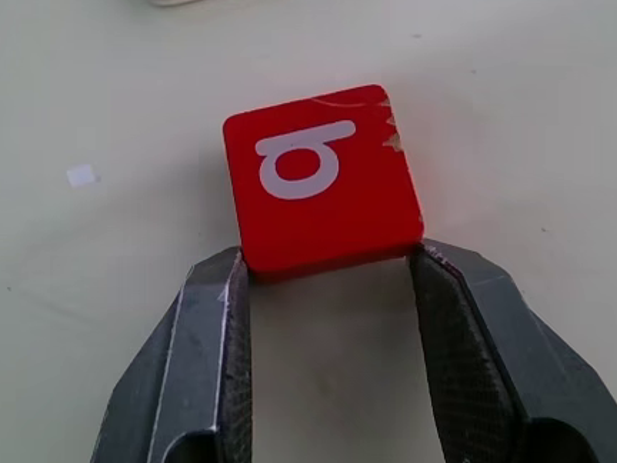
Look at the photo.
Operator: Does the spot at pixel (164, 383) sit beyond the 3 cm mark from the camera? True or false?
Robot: True
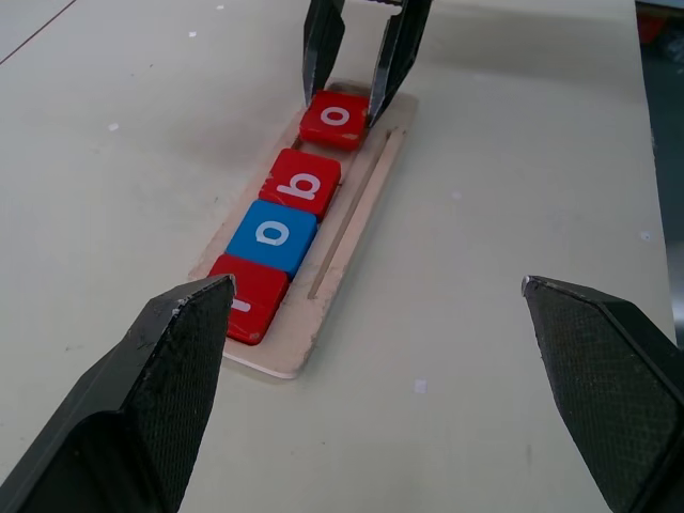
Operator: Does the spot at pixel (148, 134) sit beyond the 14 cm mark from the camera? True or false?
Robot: True
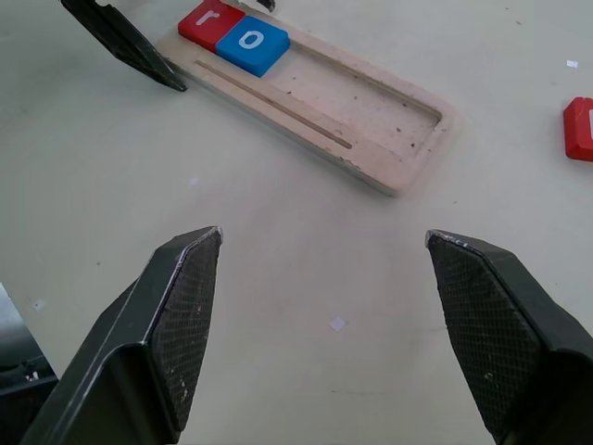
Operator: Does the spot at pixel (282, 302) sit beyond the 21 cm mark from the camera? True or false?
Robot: False
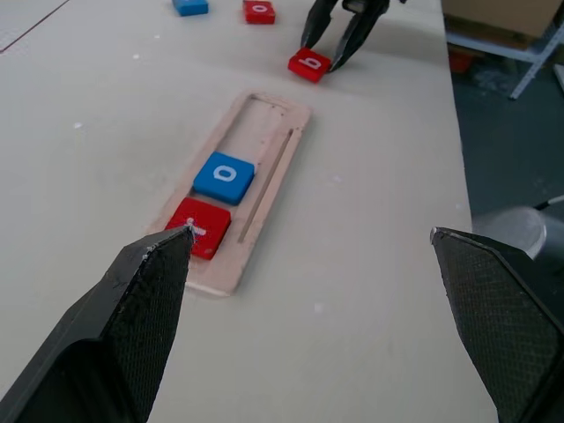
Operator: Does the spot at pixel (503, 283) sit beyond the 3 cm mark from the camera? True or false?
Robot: True
